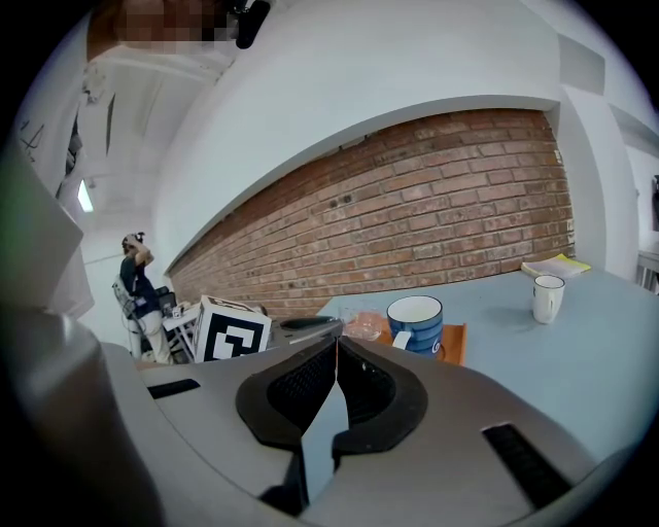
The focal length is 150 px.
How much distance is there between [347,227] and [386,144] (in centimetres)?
39.1

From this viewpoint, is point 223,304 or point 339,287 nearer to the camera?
point 223,304

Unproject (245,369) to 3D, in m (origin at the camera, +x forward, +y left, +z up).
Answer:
(0.061, 0.044, -0.052)

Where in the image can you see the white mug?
(548, 297)

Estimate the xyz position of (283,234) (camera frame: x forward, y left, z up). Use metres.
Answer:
(0.834, 0.290, 0.164)

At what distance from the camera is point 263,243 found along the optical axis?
3.020 feet

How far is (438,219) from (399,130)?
395 mm

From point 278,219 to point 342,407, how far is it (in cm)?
85.7

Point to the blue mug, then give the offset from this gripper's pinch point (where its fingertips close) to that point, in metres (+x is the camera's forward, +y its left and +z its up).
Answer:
(416, 323), offset (0.063, -0.104, -0.020)

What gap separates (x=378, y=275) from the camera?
2.204 feet

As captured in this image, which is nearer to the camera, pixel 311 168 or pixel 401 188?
pixel 401 188

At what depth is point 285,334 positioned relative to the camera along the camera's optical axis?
0.177 meters

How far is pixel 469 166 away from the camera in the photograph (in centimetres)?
42.0

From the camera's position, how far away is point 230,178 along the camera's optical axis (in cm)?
74.3

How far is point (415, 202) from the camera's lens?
54.2 centimetres

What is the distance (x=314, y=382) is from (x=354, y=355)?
29mm

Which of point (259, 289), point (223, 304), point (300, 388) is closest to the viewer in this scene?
point (300, 388)

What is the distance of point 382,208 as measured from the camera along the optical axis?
0.599 m

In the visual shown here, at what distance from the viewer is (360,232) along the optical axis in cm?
65.9
